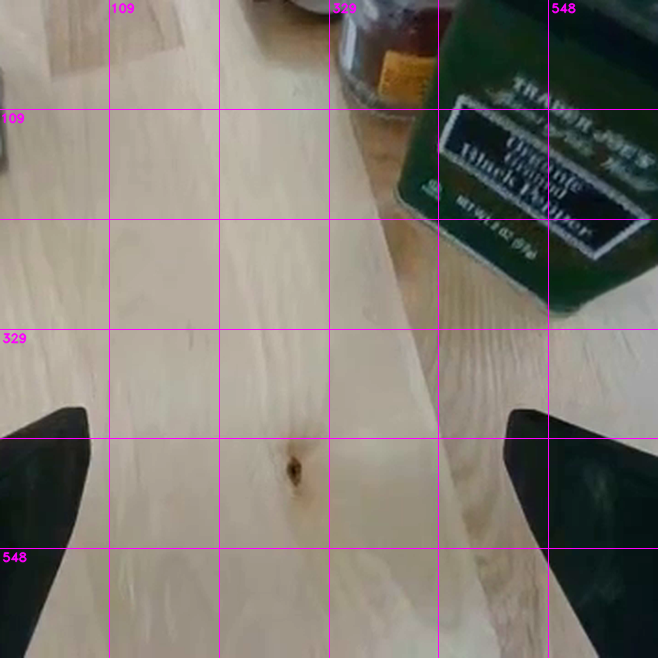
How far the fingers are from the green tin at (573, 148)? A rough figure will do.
7 centimetres

